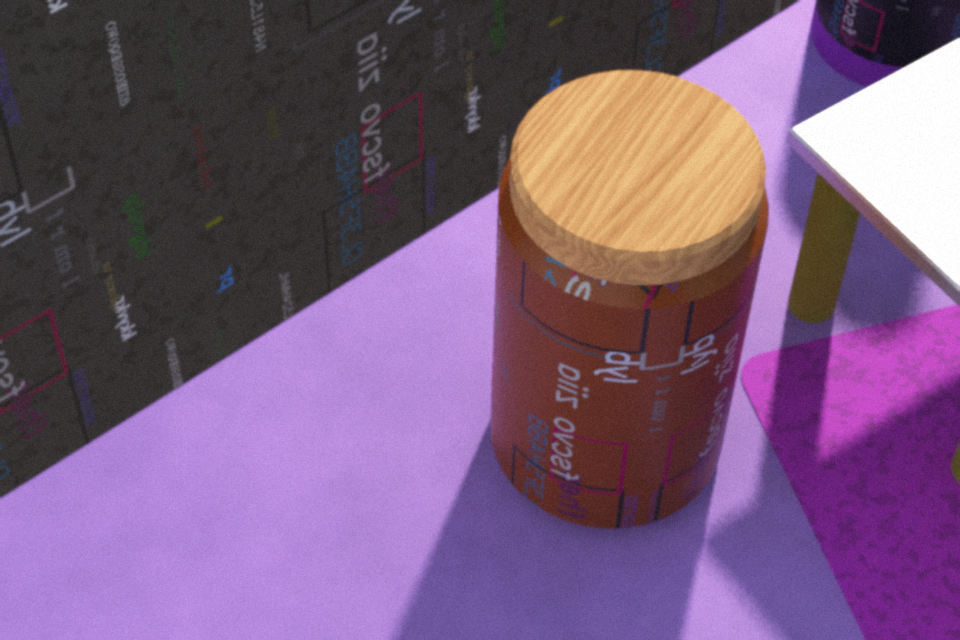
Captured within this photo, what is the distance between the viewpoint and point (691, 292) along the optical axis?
567 millimetres

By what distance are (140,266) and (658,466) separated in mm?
408

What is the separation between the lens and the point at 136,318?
0.993 meters

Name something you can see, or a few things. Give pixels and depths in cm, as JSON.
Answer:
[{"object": "jar", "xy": [623, 294], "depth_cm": 56.5}]

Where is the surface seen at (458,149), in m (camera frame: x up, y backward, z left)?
(0.096, -1.094, 0.012)

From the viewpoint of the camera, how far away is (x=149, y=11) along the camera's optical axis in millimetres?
853

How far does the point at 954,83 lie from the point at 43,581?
0.353m

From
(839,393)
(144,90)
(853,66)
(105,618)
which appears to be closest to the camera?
(105,618)

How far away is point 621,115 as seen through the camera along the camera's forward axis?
58.5cm

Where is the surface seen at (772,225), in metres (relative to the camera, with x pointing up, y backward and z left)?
(0.037, -0.755, -0.114)

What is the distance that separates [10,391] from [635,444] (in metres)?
0.441

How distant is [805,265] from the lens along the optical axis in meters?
0.704

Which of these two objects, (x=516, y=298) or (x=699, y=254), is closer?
(x=699, y=254)

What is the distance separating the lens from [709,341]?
59.1 centimetres

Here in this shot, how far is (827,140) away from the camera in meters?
0.647

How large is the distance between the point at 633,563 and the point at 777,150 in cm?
20.2

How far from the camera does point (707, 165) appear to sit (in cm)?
57.3

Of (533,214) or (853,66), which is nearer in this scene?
(533,214)
